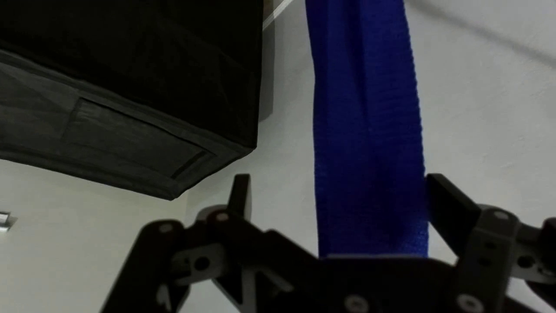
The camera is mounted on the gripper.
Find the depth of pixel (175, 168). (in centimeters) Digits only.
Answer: 98
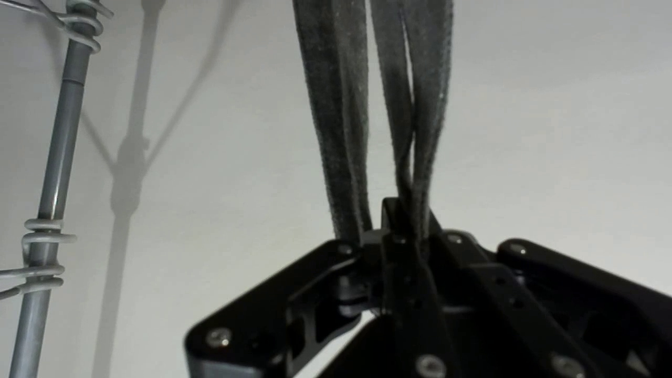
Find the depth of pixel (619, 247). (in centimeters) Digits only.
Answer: 50
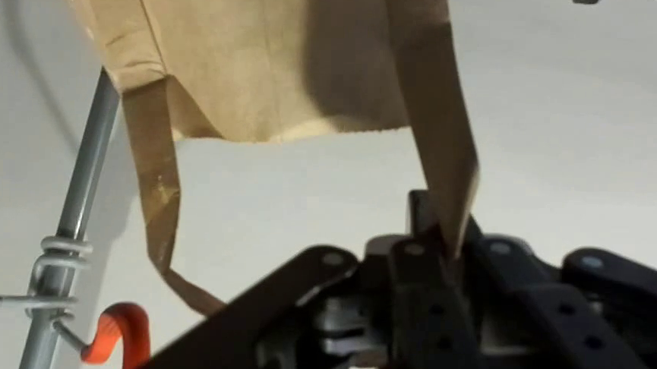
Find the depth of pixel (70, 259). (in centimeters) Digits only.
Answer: 60
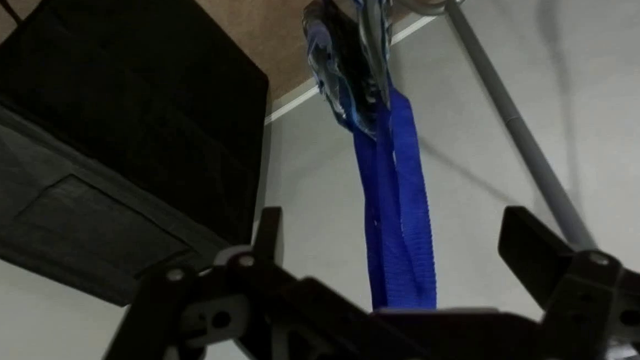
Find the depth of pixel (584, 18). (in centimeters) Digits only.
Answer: 87
